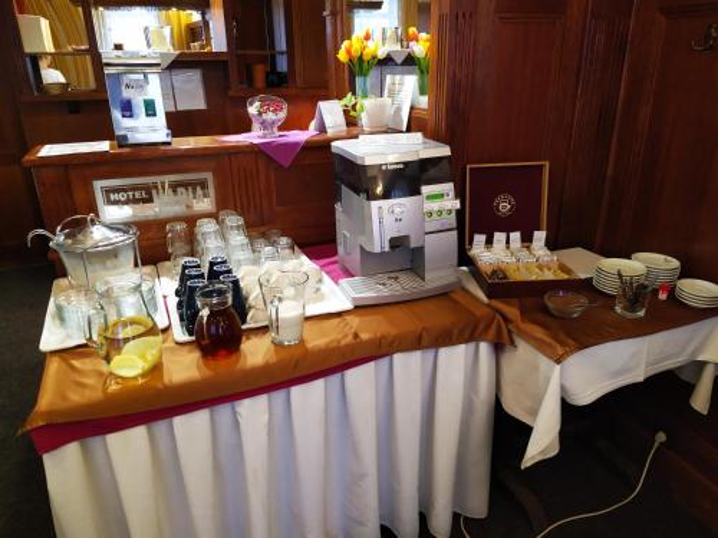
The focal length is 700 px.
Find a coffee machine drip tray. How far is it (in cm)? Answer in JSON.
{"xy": [395, 287], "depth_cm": 191.6}
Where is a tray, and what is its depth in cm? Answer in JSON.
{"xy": [312, 309], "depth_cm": 183.3}
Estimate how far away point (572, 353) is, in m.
1.682
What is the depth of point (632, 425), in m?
2.272
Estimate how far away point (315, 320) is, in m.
1.799
